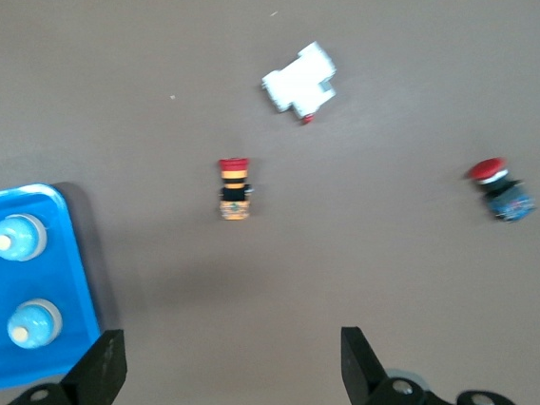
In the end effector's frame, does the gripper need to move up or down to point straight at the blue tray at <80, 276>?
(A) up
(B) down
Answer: B
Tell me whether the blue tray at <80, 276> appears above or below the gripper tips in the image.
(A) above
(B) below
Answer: A
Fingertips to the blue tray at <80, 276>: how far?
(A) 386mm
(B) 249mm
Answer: A
